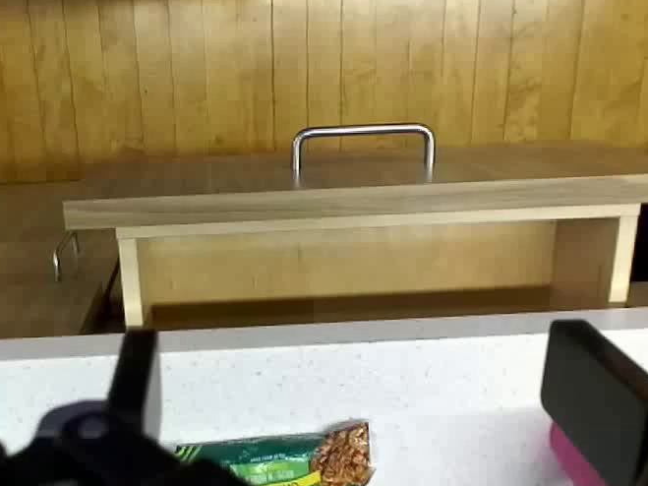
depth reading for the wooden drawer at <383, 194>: 49.2 cm
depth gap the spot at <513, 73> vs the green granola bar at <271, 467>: 84.8 cm
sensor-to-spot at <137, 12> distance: 118.3 cm
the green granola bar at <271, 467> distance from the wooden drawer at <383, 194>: 19.5 cm
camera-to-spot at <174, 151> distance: 125.1 cm
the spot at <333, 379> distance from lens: 47.3 cm
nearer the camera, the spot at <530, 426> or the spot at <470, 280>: the spot at <530, 426>
